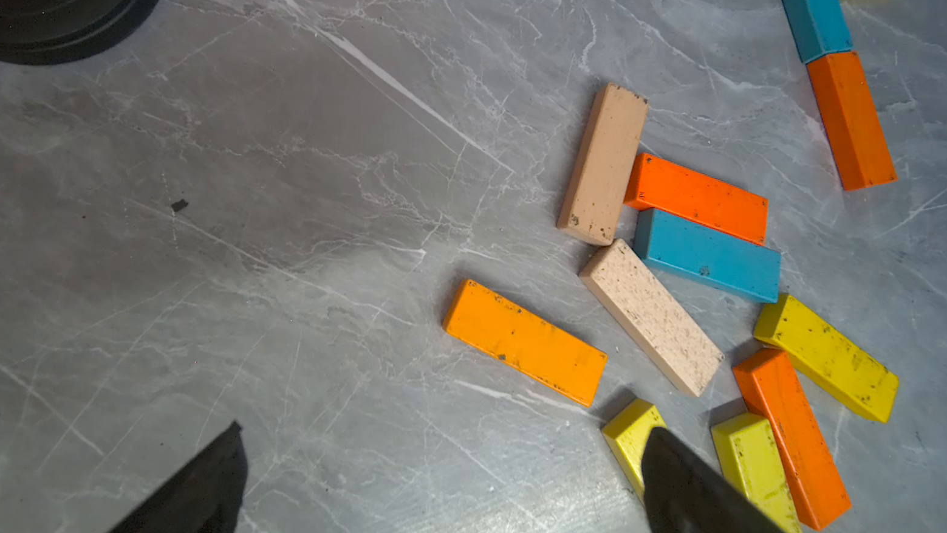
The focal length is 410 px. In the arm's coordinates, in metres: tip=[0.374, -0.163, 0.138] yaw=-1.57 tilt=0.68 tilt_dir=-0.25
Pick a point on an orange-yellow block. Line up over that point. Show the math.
Orange-yellow block: pixel (486, 321)
Spot straight below the gripper: (402, 371)
Error right in the picture ~ 0.041 m
Error up in the picture ~ 0.024 m
Picture right, in the arm's axes = (cos(yaw), sin(yaw)) = (cos(-1.57), sin(-1.57)) = (0.001, -1.000)
Picture up, in the arm's axes = (-sin(yaw), cos(yaw)) = (1.000, 0.001)
Move = error right * picture right + error up * picture up = 0.041 * (0.001, -1.000) + 0.024 * (1.000, 0.001) = (0.024, -0.041) m
New position = tip + move = (0.374, -0.163) + (0.024, -0.041) = (0.398, -0.204) m
Length of the move = sqrt(0.024**2 + (-0.041)**2) = 0.048 m
Lined up before the move (within 0.02 m)? 0.048 >= 0.02, so no
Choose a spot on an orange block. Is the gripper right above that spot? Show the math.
Orange block: pixel (766, 374)
Spot straight below the gripper: (402, 371)
Error right in the picture ~ 0.208 m
Error up in the picture ~ -0.006 m
Picture right, in the arm's axes = (cos(yaw), sin(yaw)) = (cos(-1.57), sin(-1.57)) = (0.001, -1.000)
Picture up, in the arm's axes = (-sin(yaw), cos(yaw)) = (1.000, 0.001)
Move = error right * picture right + error up * picture up = 0.208 * (0.001, -1.000) + (-0.006) * (1.000, 0.001) = (-0.006, -0.208) m
New position = tip + move = (0.374, -0.163) + (-0.006, -0.208) = (0.368, -0.371) m
Length of the move = sqrt((-0.006)**2 + (-0.208)**2) = 0.208 m
Lined up (within 0.02 m)? 0.208 >= 0.02, so no
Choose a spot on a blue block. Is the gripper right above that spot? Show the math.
Blue block: pixel (676, 245)
Spot straight below the gripper: (402, 371)
Error right in the picture ~ 0.155 m
Error up in the picture ~ 0.063 m
Picture right, in the arm's axes = (cos(yaw), sin(yaw)) = (cos(-1.57), sin(-1.57)) = (0.001, -1.000)
Picture up, in the arm's axes = (-sin(yaw), cos(yaw)) = (1.000, 0.001)
Move = error right * picture right + error up * picture up = 0.155 * (0.001, -1.000) + 0.063 * (1.000, 0.001) = (0.063, -0.155) m
New position = tip + move = (0.374, -0.163) + (0.063, -0.155) = (0.437, -0.318) m
Length of the move = sqrt(0.063**2 + (-0.155)**2) = 0.167 m
Lined up (within 0.02 m)? 0.167 >= 0.02, so no
